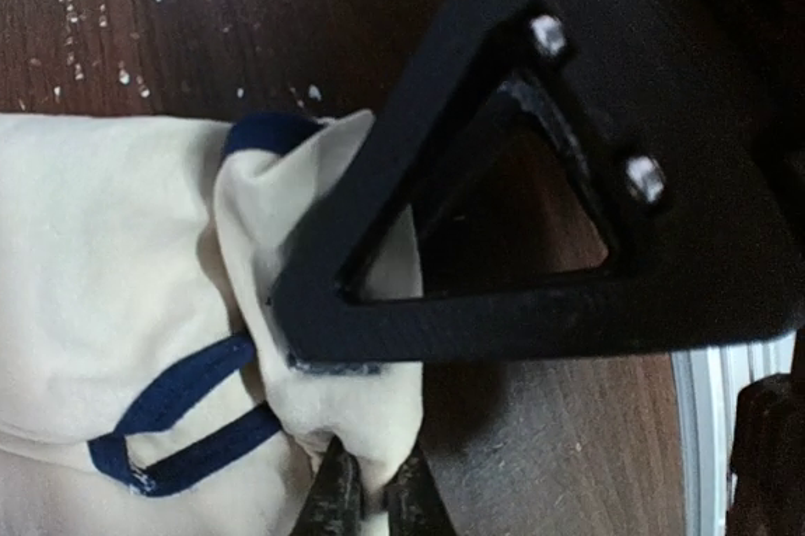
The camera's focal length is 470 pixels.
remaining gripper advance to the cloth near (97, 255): 0.7 centimeters.
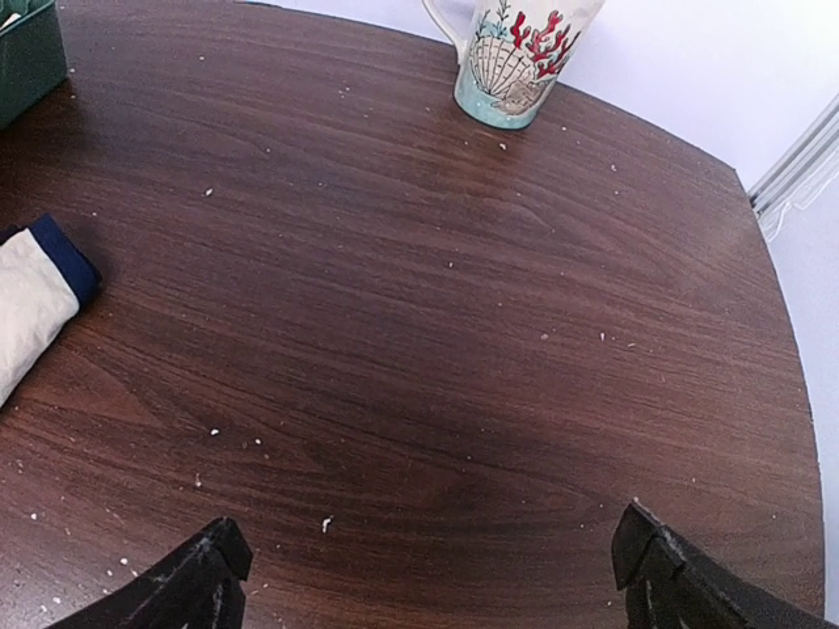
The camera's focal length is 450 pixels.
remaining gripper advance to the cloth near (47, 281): 10.1 centimeters.
